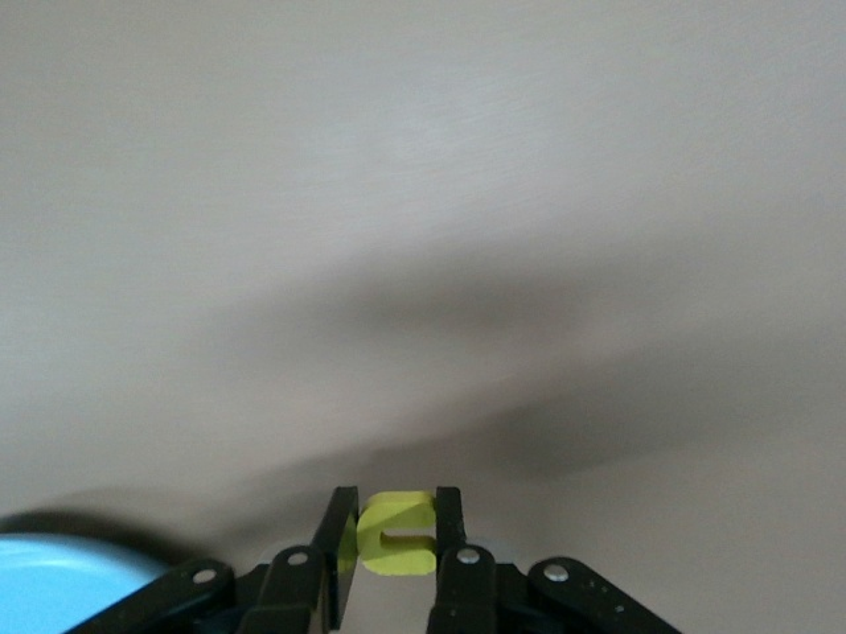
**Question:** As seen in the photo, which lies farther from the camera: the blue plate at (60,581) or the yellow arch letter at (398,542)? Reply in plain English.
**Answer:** Of the two, the blue plate at (60,581) and the yellow arch letter at (398,542), the farther is the blue plate.

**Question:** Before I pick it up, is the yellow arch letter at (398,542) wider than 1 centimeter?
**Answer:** Yes.

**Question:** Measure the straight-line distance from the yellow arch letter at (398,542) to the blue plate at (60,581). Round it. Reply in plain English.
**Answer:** Straight-line distance, the yellow arch letter at (398,542) to the blue plate at (60,581): 6 inches.

